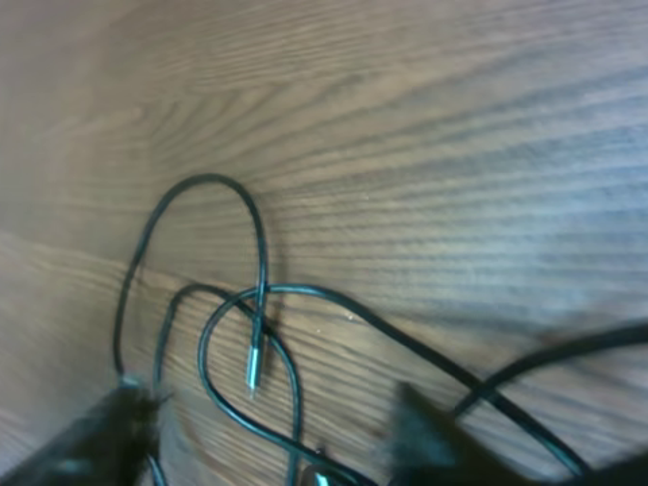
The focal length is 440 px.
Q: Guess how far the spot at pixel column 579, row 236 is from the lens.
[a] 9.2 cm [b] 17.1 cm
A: [b]
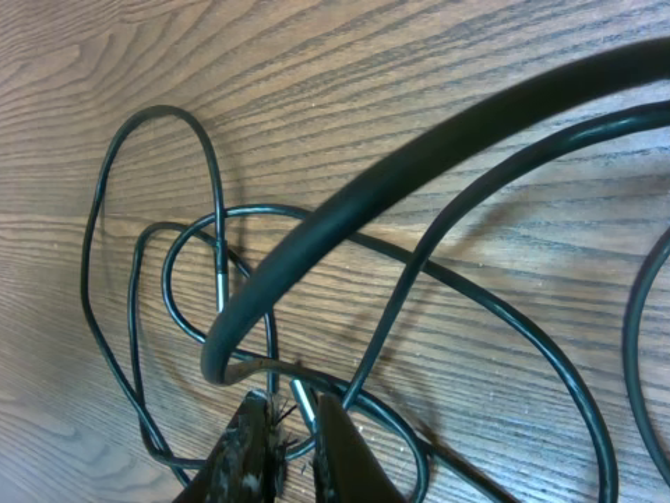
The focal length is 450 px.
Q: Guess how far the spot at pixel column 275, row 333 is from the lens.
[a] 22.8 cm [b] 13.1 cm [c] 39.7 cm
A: [a]
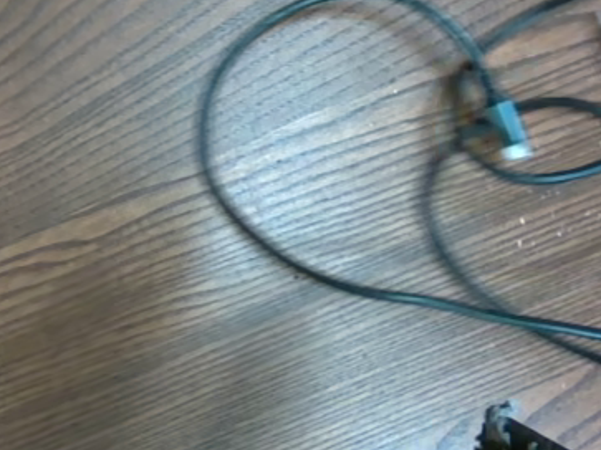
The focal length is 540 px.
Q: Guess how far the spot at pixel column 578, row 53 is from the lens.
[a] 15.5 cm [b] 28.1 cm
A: [b]
